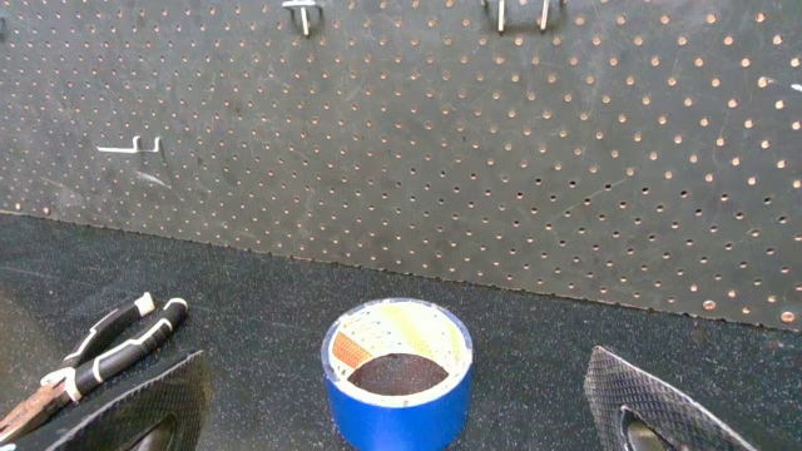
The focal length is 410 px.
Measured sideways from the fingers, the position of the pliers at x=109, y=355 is 22 cm to the left.
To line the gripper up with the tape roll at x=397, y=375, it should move 0 cm to the left and 16 cm down.
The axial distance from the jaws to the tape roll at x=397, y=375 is 14 cm.
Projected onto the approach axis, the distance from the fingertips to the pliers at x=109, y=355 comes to 14 cm.
